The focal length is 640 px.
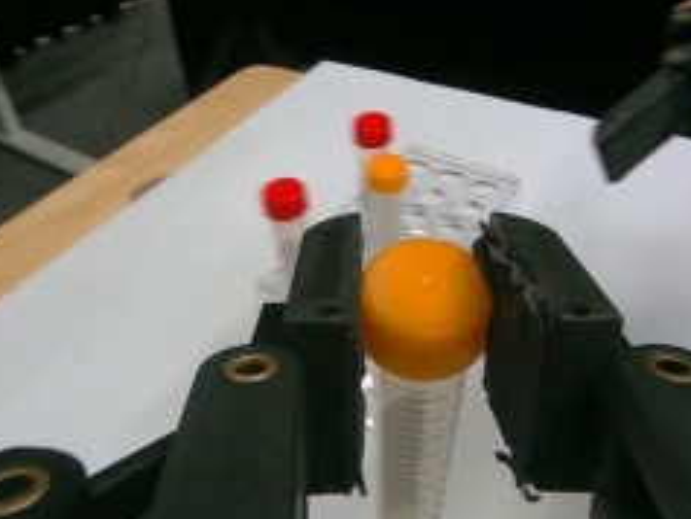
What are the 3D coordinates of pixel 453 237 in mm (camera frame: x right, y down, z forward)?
(60, -12, 350)

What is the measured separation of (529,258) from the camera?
0.082m

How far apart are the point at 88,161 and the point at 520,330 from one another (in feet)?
5.705

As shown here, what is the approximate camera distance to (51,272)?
44.4cm

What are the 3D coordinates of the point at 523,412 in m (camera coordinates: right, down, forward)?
(0.022, 0.019, 0.076)

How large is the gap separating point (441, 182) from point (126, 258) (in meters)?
0.228

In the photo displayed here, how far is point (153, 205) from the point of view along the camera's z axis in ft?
1.632

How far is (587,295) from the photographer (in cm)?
7.4

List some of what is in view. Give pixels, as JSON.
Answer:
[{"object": "clear graduated tube", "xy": [418, 482]}]

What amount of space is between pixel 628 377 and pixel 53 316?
16.10 inches

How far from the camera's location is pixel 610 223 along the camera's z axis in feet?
1.497

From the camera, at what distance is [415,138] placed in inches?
21.84

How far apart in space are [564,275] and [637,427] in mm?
22

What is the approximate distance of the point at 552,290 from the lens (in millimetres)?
75

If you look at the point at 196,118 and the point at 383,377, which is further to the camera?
the point at 196,118

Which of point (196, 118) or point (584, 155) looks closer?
point (584, 155)

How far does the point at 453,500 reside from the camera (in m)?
0.306

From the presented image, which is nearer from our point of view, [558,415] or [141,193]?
[558,415]
